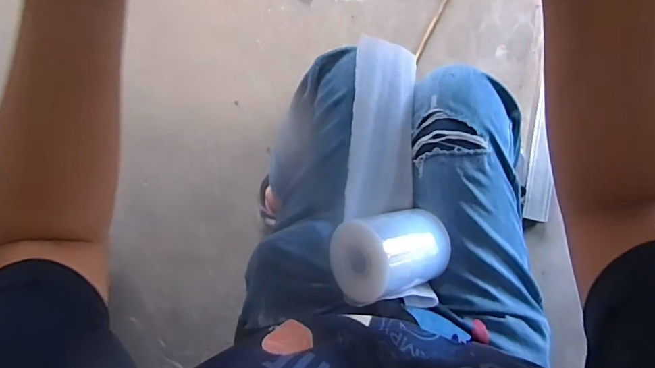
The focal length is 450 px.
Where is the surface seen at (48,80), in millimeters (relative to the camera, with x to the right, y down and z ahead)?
(-155, -58, 251)

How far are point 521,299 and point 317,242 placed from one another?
0.222m

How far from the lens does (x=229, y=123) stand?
3.086 feet

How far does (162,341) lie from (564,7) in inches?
34.95

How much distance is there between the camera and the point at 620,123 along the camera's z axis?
0.235 metres

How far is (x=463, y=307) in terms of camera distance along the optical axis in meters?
0.468

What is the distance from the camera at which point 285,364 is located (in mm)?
253

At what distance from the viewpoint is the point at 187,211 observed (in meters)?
0.924

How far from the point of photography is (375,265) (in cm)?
41.4

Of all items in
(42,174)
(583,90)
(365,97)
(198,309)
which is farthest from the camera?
(198,309)

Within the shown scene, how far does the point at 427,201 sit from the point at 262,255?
185mm

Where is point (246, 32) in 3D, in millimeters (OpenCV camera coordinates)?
(-168, -317, 943)

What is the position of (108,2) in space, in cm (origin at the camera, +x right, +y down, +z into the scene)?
(-11.8, -9.8, 24.3)

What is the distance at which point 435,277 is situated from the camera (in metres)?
0.478

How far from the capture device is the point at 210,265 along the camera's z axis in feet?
2.976

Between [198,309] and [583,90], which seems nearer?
[583,90]

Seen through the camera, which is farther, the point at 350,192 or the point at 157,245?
the point at 157,245

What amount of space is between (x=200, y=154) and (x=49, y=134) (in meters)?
0.680

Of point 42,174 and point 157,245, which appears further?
point 157,245

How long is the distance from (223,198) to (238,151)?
0.103 meters

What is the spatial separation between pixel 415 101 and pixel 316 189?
14.6cm

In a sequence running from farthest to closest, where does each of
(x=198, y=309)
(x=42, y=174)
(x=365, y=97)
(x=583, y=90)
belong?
(x=198, y=309) → (x=365, y=97) → (x=42, y=174) → (x=583, y=90)

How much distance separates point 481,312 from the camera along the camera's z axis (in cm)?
46.3
